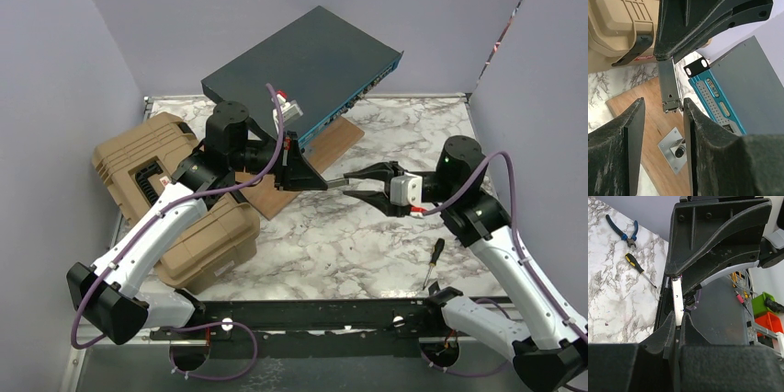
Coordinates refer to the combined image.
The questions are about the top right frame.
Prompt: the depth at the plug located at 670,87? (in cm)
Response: Measured from the camera, the plug located at 670,87 is 14.5 cm away.

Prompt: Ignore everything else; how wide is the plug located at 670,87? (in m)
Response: The span of the plug located at 670,87 from edge to edge is 0.013 m.

